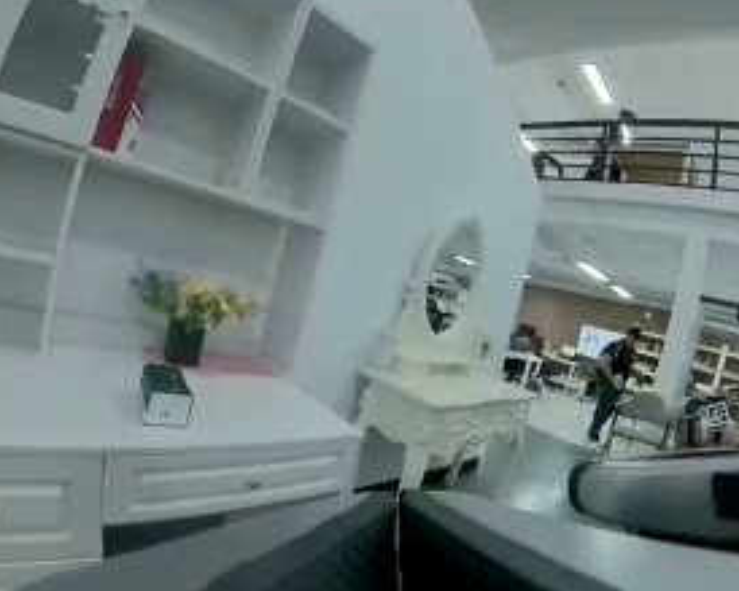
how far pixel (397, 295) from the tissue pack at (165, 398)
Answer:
1.28 m
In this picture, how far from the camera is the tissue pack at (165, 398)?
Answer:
0.76 m
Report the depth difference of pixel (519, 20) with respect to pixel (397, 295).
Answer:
2.70 m
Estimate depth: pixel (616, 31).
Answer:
4.01 m
